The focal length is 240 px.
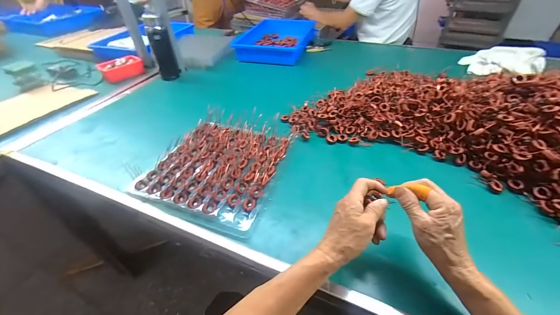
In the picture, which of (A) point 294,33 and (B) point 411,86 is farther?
(A) point 294,33

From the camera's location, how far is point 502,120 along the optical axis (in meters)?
0.499

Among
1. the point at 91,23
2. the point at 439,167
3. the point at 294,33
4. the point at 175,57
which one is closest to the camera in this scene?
the point at 439,167

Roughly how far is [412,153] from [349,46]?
2.801 feet

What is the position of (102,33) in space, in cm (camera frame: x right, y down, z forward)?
(-111.0, -77.5, 151.3)

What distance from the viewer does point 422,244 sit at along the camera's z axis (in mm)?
330

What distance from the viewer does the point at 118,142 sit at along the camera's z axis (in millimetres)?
716

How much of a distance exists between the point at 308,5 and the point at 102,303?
1.782 meters

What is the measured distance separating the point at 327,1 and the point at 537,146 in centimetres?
142.5

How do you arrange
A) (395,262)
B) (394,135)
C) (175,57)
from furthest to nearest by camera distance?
(175,57) > (394,135) > (395,262)

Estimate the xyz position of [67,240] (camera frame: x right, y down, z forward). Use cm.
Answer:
(-95.3, 37.4, 108.9)

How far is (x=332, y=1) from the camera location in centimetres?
146.9

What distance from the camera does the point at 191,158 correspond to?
0.581 meters

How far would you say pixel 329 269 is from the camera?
12.19 inches

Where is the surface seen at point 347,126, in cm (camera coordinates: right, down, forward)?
(18.4, -8.5, 66.1)

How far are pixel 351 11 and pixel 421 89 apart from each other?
2.686ft

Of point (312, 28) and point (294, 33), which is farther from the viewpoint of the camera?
point (294, 33)

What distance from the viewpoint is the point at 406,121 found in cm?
63.2

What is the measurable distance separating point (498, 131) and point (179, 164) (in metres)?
0.696

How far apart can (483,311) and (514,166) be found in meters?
0.348

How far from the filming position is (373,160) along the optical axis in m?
0.591

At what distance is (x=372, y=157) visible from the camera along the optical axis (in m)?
0.595

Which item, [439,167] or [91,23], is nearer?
[439,167]
